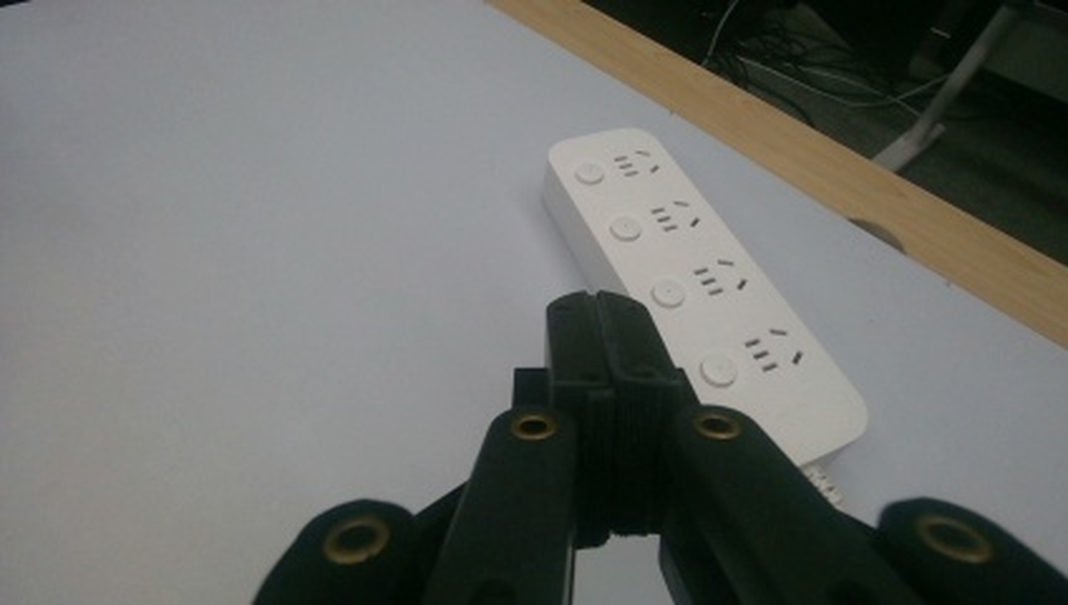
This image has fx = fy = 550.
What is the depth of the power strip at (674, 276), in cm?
26.9
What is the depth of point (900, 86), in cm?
162.8
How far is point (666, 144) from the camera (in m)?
0.36
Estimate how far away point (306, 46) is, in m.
0.40
